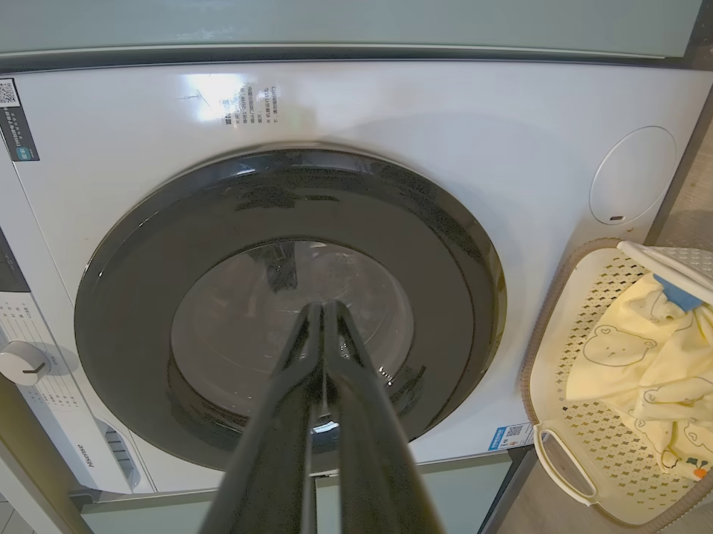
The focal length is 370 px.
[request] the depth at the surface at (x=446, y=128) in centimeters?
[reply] It's about 33.3 centimetres away.
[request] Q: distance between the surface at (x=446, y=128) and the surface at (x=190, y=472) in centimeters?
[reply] 56.5 centimetres
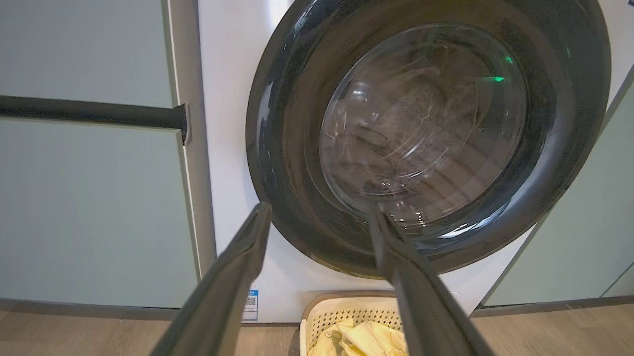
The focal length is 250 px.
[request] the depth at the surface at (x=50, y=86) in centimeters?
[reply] It's about 28.7 centimetres away.
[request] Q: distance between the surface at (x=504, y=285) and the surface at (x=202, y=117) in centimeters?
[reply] 69.5 centimetres
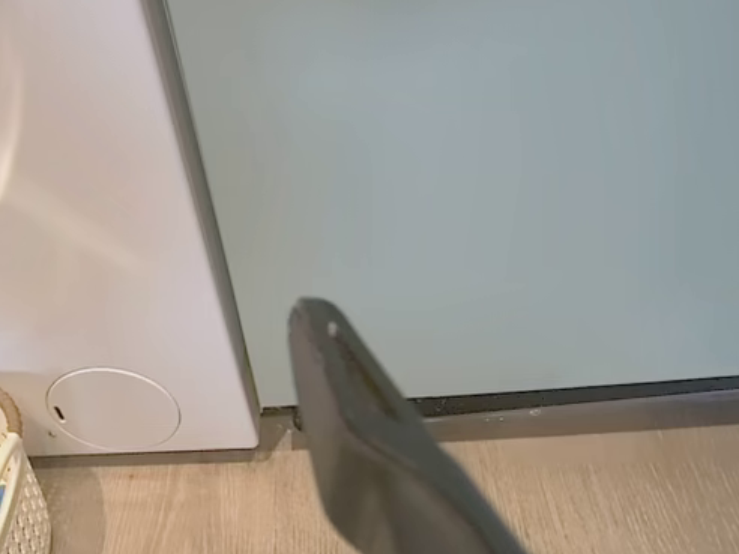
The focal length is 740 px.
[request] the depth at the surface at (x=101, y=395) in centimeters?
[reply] It's about 54.1 centimetres away.
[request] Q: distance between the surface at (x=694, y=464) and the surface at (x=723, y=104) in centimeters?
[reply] 31.4 centimetres
